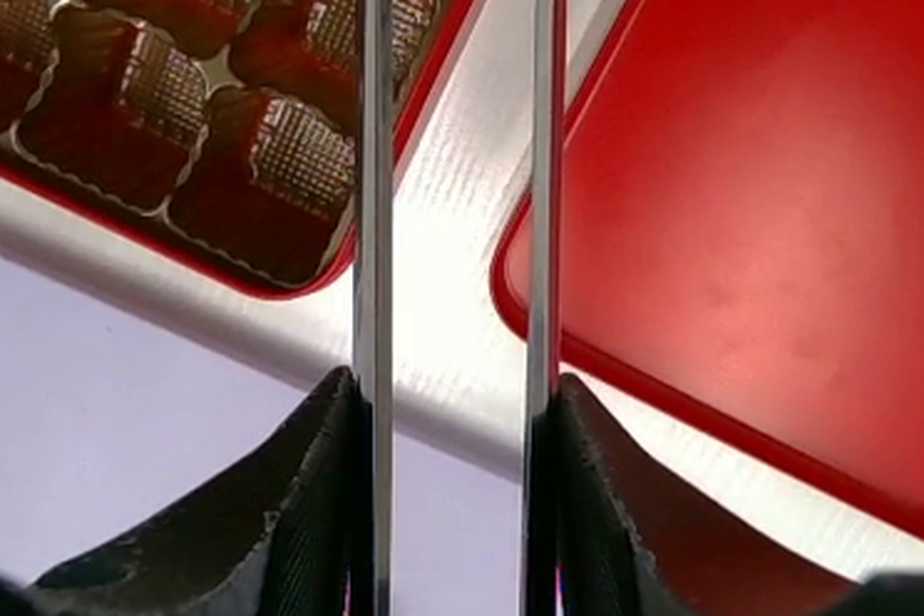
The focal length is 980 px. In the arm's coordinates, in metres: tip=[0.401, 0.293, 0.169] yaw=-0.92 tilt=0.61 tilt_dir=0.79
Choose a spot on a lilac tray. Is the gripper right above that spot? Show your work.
Lilac tray: pixel (3, 421)
Where the gripper would land: (512, 199)
Offset right in the image ≈ -0.173 m
Offset up in the image ≈ -0.082 m
Image right, in the arm's axes = (cos(yaw), sin(yaw)) = (cos(-0.92), sin(-0.92)) = (0.606, -0.796)
Image up, in the arm's axes = (-sin(yaw), cos(yaw)) = (0.796, 0.606)
Move = offset right * image right + offset up * image up = -0.173 * (0.606, -0.796) + (-0.082) * (0.796, 0.606) = (-0.170, 0.088) m
Target = tip + move = (0.401, 0.293) + (-0.170, 0.088) = (0.231, 0.381) m
Distance to move = sqrt((-0.170)^2 + 0.088^2) = 0.191 m
Lined up (within 0.02 m)? 0.191 >= 0.02, so no
